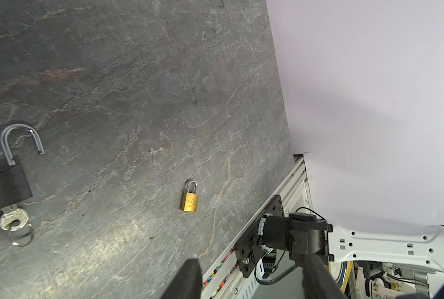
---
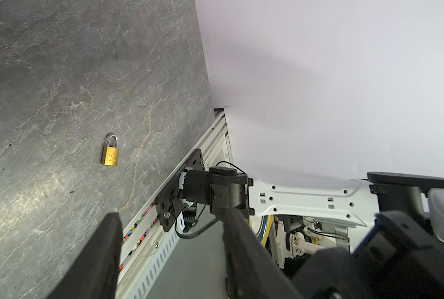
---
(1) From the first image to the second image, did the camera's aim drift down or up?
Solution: Down
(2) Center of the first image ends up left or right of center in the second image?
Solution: Left
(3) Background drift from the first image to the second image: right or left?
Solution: Left
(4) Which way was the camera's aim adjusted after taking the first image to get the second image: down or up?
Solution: Down
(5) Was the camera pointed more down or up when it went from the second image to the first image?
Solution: Up
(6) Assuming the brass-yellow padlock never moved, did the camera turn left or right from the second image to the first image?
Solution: Left
